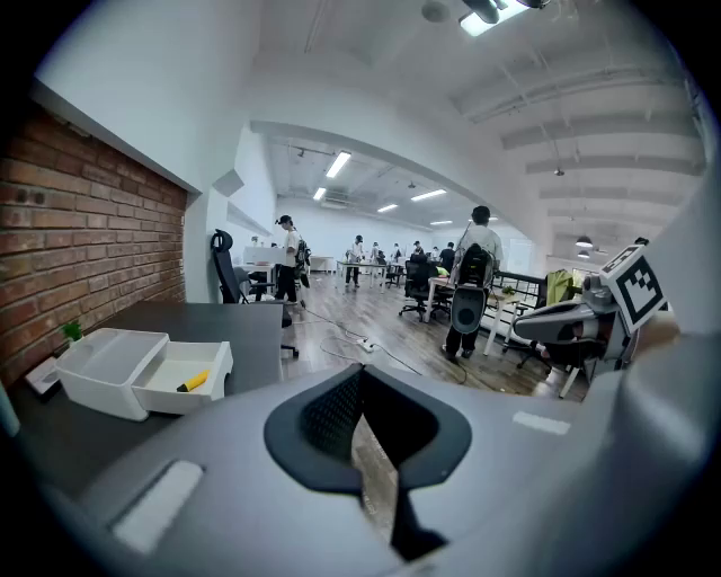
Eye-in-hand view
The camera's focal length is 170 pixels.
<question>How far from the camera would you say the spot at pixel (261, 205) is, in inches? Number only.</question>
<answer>115.9</answer>
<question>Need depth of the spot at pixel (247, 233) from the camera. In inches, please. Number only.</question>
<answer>101.2</answer>
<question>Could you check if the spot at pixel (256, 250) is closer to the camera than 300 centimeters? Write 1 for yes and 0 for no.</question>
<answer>1</answer>
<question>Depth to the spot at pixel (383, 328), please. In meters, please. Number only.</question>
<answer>2.362</answer>
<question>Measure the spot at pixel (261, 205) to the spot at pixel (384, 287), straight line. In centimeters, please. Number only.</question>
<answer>382.9</answer>
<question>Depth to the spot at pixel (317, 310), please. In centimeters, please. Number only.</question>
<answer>280.1</answer>
